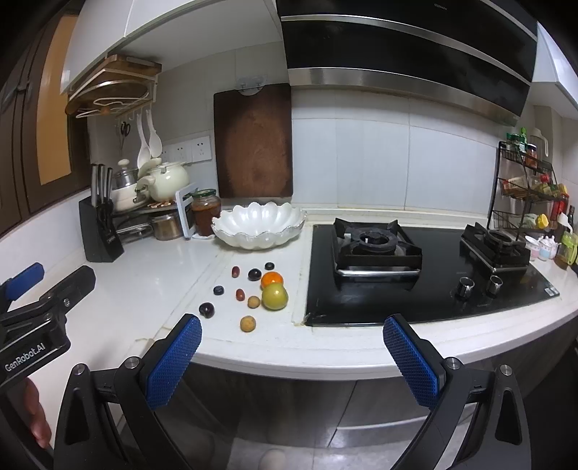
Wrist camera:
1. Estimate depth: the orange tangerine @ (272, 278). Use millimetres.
425
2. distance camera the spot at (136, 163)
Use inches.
26.8
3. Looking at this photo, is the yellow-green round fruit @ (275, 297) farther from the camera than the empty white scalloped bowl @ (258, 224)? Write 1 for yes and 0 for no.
0
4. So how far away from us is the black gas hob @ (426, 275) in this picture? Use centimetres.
44.5
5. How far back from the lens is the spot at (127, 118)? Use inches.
22.6
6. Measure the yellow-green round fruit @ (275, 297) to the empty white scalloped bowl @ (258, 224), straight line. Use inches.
16.3
